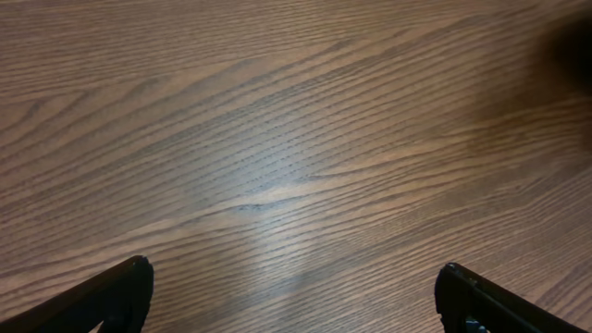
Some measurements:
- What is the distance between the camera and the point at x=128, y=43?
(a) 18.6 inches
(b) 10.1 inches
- b
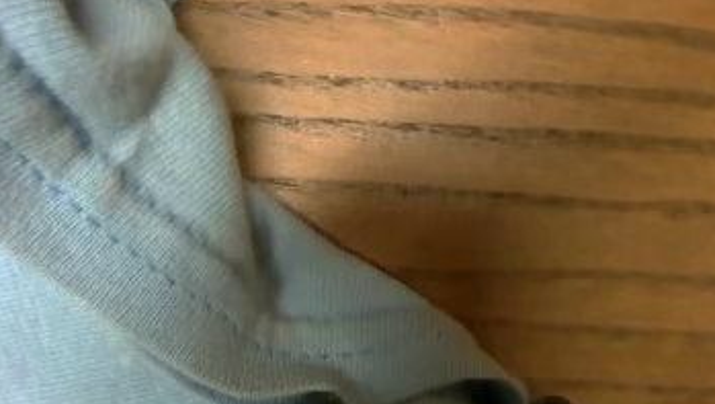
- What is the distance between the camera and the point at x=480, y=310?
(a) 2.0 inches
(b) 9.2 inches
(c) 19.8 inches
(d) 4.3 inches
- d
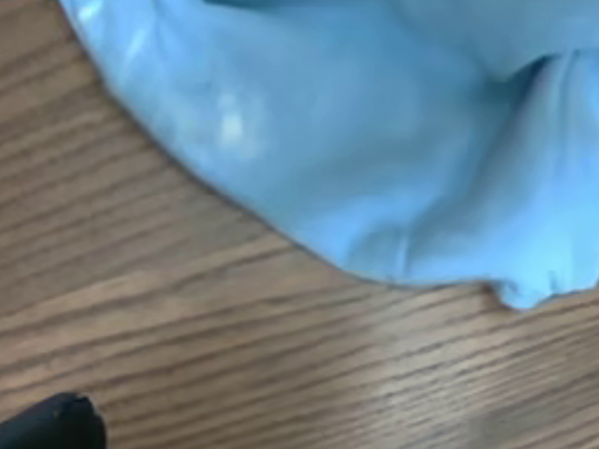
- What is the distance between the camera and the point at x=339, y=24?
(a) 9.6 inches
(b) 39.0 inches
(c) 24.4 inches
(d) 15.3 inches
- a
